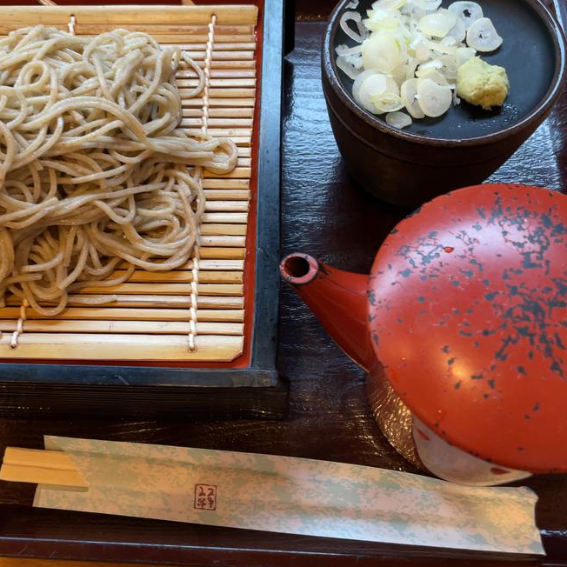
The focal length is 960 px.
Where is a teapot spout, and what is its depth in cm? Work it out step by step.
Pixel: (334, 303)
Edges: (296, 252), (375, 364)
Size in pixels = √((375 − 296)² + (364 − 252)²) = 137 px
True size ≈ 4.9 cm
Distance = focal length × true size ÷ size in pixels = 960 × 4.9 ÷ 137 = 34.3 cm
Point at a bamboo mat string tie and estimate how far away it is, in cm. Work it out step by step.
Pixel: (196, 250)
Edges: (190, 350), (213, 13)
Size in pixels = √((213 − 190)² + (350 − 13)²) = 338 px
True size ≈ 14.0 cm
Distance = focal length × true size ÷ size in pixels = 960 × 14.0 ÷ 338 = 39.8 cm
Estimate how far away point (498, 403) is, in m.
0.313
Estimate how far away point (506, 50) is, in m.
0.426
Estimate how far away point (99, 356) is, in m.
0.387
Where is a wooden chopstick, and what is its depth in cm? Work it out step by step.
Pixel: (40, 468)
Edges: (2, 460), (84, 480)
Size in pixels = √((84 − 2)² + (480 − 460)²) = 84 px
True size ≈ 3.5 cm
Distance = focal length × true size ÷ size in pixels = 960 × 3.5 ÷ 84 = 40.0 cm
